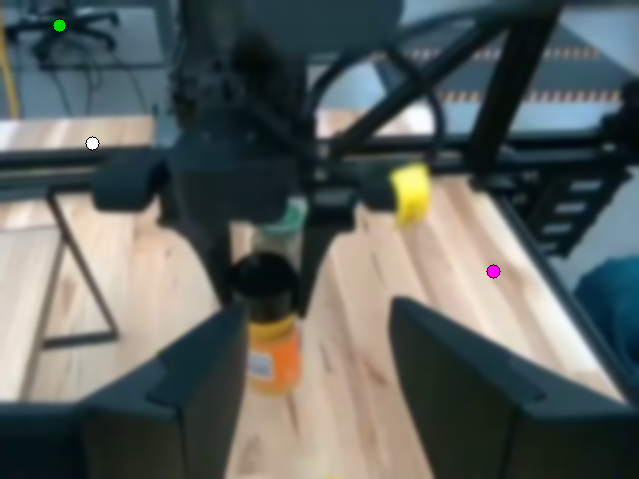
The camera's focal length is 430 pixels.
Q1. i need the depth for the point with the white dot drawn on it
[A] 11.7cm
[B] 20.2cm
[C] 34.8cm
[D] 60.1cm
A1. [D]

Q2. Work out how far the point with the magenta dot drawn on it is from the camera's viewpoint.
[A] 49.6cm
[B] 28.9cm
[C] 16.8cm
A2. [A]

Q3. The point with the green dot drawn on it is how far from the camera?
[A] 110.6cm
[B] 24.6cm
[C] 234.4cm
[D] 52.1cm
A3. [C]

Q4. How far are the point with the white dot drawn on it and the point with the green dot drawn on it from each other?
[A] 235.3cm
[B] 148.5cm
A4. [A]

